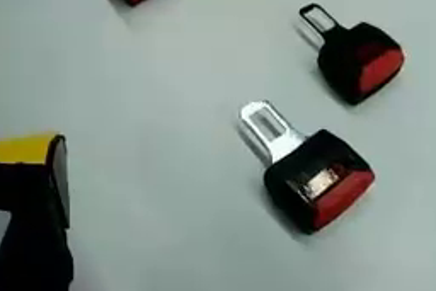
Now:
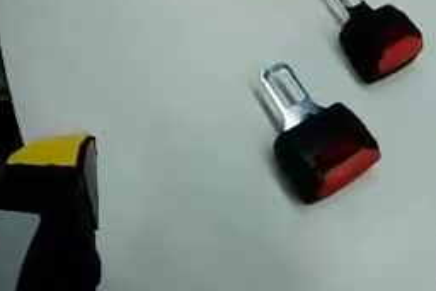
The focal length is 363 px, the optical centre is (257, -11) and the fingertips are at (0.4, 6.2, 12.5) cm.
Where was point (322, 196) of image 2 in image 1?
[321, 225]
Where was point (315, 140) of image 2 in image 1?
[305, 169]
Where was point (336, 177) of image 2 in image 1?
[332, 204]
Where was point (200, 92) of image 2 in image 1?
[182, 137]
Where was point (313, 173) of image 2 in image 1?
[307, 202]
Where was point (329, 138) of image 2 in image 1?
[319, 166]
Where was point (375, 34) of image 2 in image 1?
[353, 55]
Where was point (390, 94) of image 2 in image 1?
[377, 112]
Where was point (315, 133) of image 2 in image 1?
[304, 162]
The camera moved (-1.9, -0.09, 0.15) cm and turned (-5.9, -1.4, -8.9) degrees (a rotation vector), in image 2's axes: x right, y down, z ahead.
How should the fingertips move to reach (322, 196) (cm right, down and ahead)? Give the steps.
Same point in image 1: (321, 225)
Lens distortion: too large to triangulate
Depth: about 18.4 cm
Right of the camera: about 3.8 cm
Down from the camera: about 12.1 cm
Offset = (right, down, depth) - fingertips = (3.8, 12.1, 18.4) - (0.4, 6.2, 12.5) = (3.4, 5.9, 5.9) cm
Between the fingers? no
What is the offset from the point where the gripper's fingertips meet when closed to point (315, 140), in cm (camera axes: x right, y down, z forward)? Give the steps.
Same point in image 1: (305, 169)
Lens distortion: too large to triangulate
Depth: about 19.9 cm
Right of the camera: about 3.5 cm
Down from the camera: about 8.9 cm
Offset = (right, down, depth) - fingertips = (3.5, 8.9, 19.9) - (0.4, 6.2, 12.5) = (3.1, 2.7, 7.4) cm
Between the fingers? no
